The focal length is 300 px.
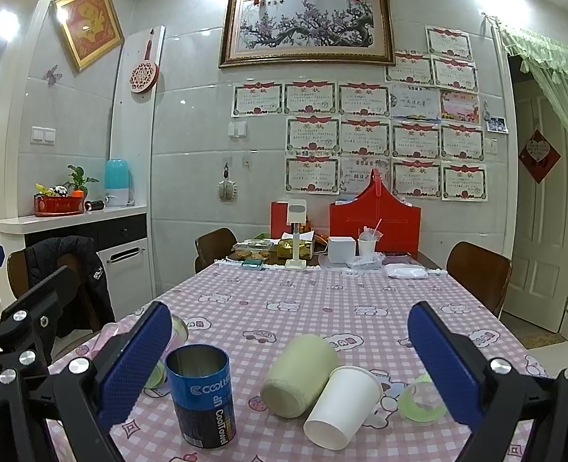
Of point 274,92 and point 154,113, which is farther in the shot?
point 154,113

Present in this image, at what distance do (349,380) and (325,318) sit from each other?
32.3 centimetres

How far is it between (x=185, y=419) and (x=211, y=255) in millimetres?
916

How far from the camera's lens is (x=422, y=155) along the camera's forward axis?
1386 mm

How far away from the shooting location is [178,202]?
1665 millimetres

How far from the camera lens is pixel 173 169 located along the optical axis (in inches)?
64.78

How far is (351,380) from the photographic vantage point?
0.311 m

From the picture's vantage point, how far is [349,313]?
65.9 cm

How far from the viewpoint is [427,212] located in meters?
1.421

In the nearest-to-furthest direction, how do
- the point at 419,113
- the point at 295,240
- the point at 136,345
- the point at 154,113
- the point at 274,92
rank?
the point at 136,345 < the point at 295,240 < the point at 419,113 < the point at 274,92 < the point at 154,113

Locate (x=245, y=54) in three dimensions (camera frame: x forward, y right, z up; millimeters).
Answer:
(1461, -222, 994)

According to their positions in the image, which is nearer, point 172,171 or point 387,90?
point 387,90

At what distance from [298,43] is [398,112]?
66.5 cm

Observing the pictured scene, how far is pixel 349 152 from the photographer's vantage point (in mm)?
1455

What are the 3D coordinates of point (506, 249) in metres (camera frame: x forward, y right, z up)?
(1.354, 1.272, -0.120)

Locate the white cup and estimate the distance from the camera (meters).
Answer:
(343,406), 0.277 meters

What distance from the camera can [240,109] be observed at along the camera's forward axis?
152.6cm

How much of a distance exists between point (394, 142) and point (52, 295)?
60.66 inches
